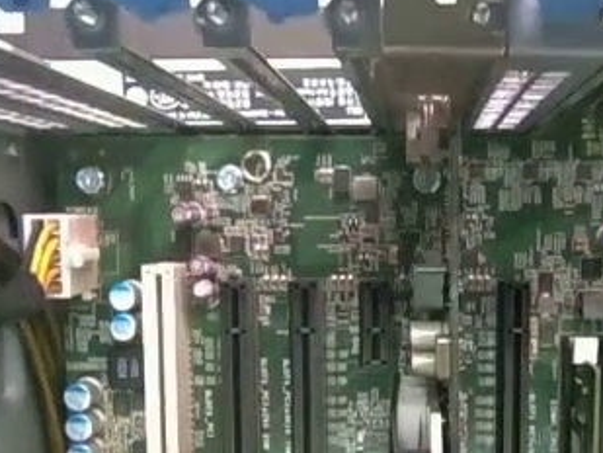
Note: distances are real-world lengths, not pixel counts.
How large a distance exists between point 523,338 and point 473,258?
2.8 centimetres

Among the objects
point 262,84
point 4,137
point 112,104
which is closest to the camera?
point 262,84

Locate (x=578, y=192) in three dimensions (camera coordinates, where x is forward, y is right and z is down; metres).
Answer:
(0.220, 0.082, -0.010)

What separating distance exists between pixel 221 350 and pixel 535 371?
0.094m

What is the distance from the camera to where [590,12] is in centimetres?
11.1

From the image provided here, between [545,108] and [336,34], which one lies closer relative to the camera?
[336,34]

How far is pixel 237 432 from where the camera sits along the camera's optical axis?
0.233 metres

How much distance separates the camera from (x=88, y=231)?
9.22 inches

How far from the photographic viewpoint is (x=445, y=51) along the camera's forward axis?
0.398 feet

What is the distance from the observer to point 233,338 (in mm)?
232

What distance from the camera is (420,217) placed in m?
0.227

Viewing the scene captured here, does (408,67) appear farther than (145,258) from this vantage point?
No

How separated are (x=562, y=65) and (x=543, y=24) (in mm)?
12

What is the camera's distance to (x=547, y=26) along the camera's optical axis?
0.116 meters

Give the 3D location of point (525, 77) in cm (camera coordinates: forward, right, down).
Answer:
(13.7, 4.0, -2.7)

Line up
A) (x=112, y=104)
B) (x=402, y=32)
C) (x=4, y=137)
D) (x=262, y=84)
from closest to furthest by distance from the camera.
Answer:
(x=402, y=32)
(x=262, y=84)
(x=112, y=104)
(x=4, y=137)

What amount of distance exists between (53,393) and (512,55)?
17.6 cm

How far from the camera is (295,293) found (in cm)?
23.1

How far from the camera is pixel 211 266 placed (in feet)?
0.760

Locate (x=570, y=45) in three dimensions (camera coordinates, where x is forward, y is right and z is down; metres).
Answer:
(0.116, 0.042, -0.028)

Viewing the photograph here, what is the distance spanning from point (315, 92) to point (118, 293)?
0.329ft

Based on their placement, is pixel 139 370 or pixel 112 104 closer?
pixel 112 104

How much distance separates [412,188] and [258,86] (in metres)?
0.081
